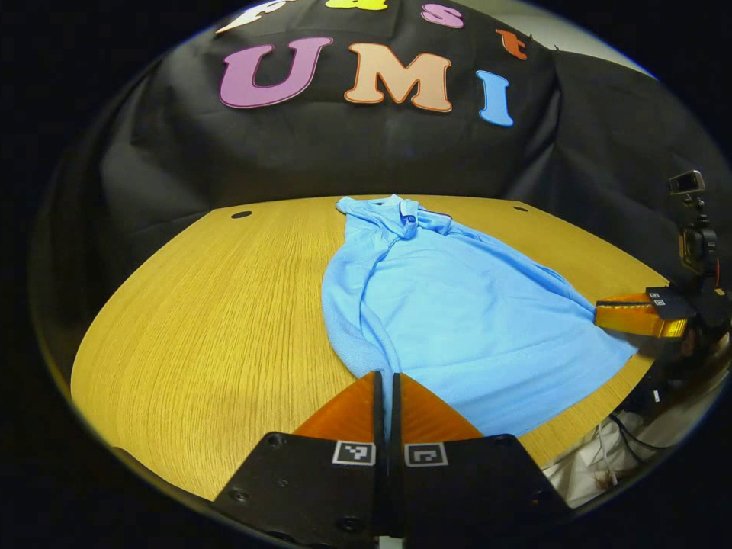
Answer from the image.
Of pixel <222, 181> and pixel <281, 392>, the one farther from the camera is pixel <222, 181>.
Of pixel <225, 370> and pixel <565, 129>, the shallower in depth is pixel <225, 370>.
Ranking pixel <258, 409> and pixel <508, 271> by depth, the farther comes out as pixel <508, 271>.
